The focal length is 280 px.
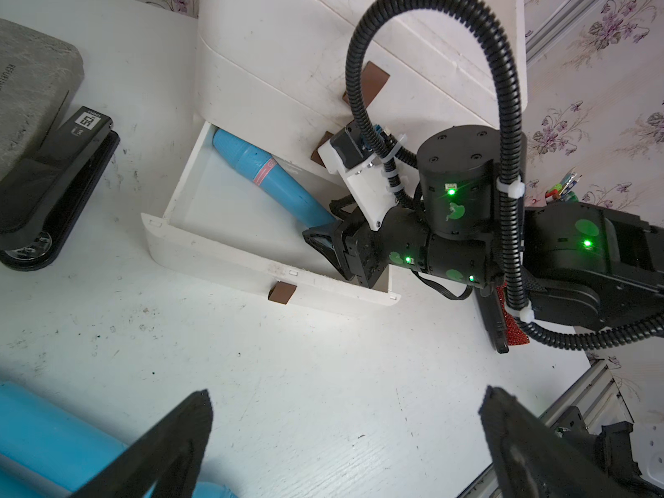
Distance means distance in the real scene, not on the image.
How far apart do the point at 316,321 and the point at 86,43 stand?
0.409 meters

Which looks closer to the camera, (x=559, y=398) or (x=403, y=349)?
(x=403, y=349)

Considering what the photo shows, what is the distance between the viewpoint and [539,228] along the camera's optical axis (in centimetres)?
18.5

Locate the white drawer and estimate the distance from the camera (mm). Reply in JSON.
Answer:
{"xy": [215, 254], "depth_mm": 252}

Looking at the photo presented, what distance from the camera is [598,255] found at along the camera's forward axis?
165 millimetres

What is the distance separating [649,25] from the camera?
0.518 meters

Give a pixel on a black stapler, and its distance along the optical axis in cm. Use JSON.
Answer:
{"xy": [41, 194], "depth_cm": 23.4}

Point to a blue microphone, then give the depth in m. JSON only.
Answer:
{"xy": [266, 172], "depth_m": 0.325}

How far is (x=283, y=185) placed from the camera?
333mm

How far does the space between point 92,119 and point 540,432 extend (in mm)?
392

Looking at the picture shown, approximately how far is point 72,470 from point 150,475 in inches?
8.52

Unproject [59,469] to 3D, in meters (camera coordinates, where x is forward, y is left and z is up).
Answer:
(0.208, 0.187, -0.143)

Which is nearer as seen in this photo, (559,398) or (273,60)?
(273,60)

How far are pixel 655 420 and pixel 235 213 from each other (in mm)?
958

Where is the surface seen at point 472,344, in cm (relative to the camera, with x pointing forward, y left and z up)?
(46.1, -24.0, -15.1)

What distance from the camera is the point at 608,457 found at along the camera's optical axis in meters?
0.370

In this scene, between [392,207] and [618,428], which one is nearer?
[392,207]

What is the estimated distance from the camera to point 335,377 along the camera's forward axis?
0.341m

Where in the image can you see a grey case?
(3,86)

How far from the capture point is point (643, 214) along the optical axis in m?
0.560

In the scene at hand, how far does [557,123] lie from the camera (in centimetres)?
66.7
